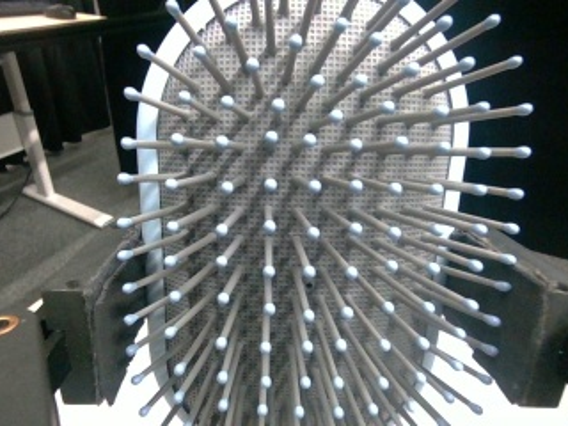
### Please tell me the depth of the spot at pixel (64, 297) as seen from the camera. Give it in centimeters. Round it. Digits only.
6

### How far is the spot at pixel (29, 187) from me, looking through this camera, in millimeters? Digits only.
1659

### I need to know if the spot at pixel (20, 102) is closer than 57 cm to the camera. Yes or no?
No.

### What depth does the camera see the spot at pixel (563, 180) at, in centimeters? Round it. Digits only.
108

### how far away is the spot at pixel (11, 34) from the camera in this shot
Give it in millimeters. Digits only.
822

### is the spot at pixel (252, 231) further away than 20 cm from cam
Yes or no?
No.

